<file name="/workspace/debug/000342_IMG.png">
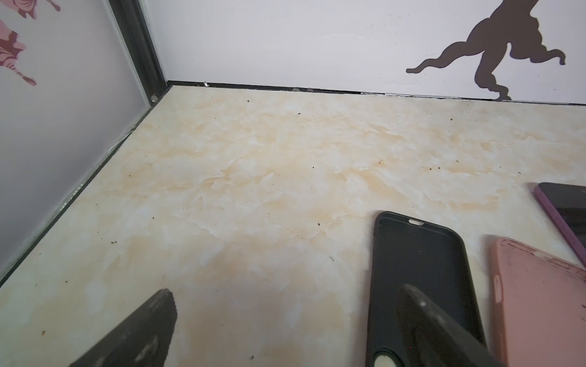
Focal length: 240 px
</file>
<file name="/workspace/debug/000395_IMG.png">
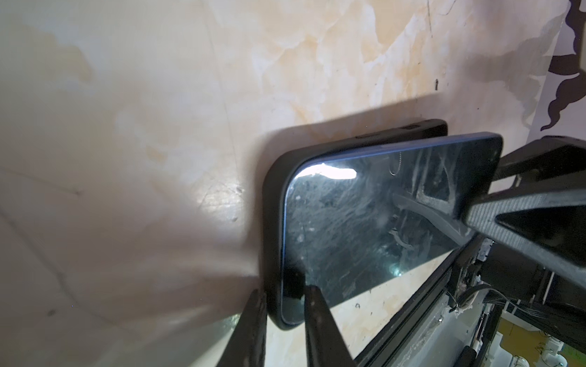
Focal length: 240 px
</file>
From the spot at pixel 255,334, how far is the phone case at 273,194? Just about 3.9cm.
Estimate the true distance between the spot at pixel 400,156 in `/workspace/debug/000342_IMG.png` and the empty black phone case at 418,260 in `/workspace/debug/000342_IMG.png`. 13.8cm or so.
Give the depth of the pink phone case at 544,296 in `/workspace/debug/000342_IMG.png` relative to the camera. Somewhere near 19.9cm.
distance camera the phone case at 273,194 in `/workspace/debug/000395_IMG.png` About 8.1cm.
